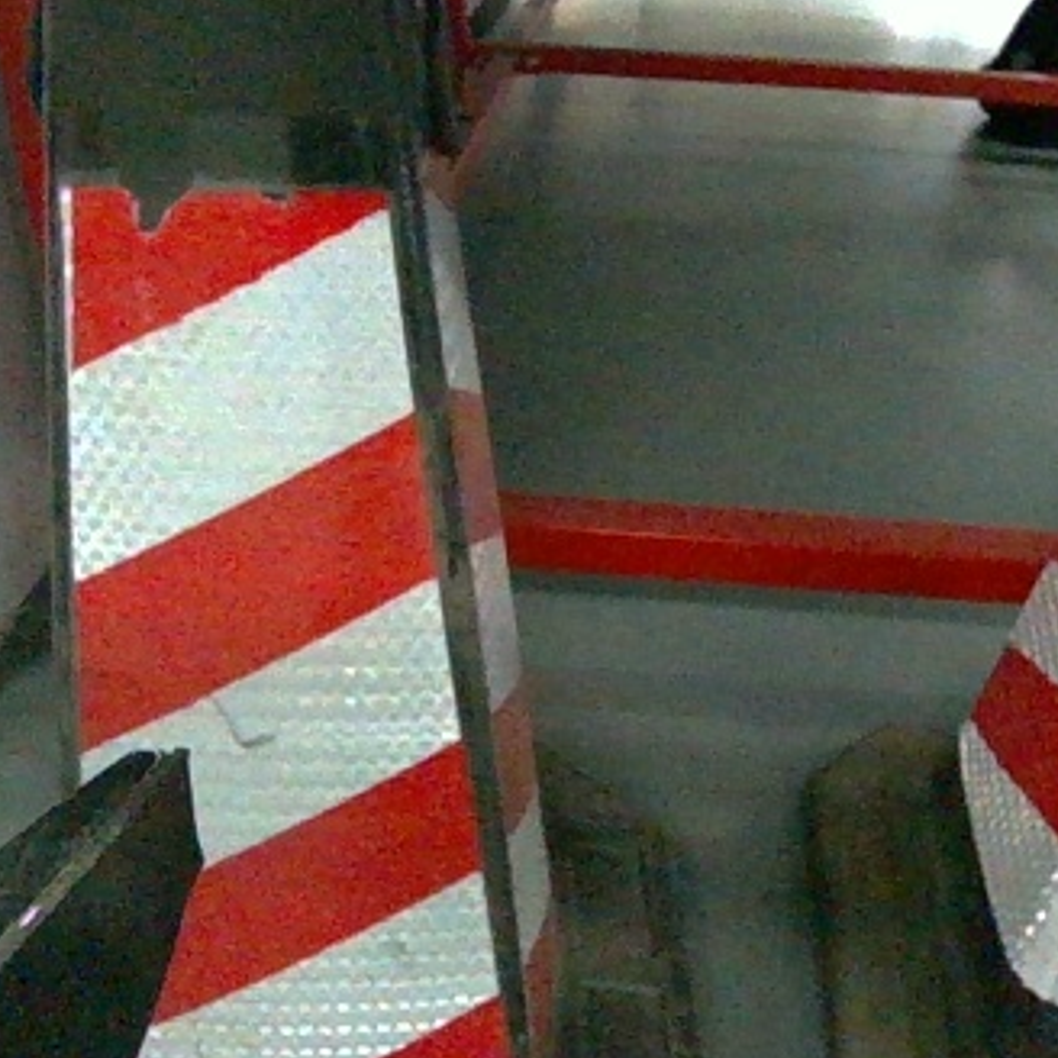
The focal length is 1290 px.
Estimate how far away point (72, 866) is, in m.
0.086
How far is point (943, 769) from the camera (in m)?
0.819
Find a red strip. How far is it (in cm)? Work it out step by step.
Pixel: (269, 575)
Endpoints: (77, 674), (425, 496)
Size in the image = √((425 - 77)² + (674 - 496)²) = 391 px
Real size ≈ 13.7 cm
Distance = focal length · real size / size in the image = 1290 · 13.7 / 391 = 45.2 cm
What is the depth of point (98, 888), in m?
0.088
